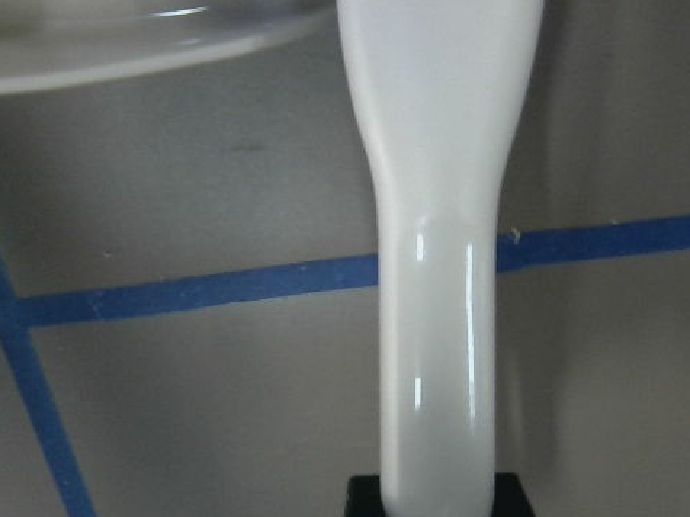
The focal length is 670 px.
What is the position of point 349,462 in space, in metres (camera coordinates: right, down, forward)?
(0.001, 0.066, 0.217)

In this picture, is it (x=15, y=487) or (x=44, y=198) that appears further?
(x=15, y=487)

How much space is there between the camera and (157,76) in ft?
0.583

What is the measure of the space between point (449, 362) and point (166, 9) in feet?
0.371

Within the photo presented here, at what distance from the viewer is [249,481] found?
22.3cm

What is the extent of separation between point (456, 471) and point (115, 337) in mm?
122

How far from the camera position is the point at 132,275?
7.86 inches

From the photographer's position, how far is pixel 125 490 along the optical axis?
0.230 meters

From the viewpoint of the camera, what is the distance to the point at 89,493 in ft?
0.760

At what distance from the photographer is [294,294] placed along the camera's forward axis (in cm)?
19.6

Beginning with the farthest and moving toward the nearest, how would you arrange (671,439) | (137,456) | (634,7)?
(137,456) > (671,439) > (634,7)

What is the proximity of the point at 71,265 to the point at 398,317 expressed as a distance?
0.114 m

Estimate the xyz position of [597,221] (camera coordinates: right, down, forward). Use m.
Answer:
(0.069, -0.010, 0.180)

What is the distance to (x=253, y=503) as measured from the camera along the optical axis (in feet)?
0.743

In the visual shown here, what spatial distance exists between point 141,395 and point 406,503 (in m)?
0.113

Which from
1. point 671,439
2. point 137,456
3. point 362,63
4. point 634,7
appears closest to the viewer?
point 362,63

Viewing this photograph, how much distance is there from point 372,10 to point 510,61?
27 mm

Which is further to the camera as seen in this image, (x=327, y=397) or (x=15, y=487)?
(x=15, y=487)

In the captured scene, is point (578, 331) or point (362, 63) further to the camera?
point (578, 331)

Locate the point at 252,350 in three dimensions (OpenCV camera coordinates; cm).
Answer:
(-2.8, 2.8, 20.5)

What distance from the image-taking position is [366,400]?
0.680 feet

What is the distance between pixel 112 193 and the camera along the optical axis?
191 millimetres

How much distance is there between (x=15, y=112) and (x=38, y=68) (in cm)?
1.4
